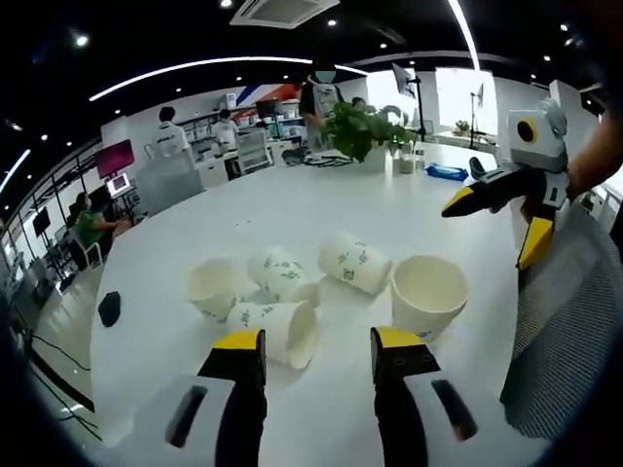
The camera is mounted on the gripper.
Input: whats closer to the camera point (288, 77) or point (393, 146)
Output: point (393, 146)
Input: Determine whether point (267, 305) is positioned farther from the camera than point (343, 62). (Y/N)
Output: N
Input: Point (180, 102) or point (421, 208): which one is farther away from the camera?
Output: point (180, 102)
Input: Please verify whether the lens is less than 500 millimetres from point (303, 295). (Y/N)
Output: Y
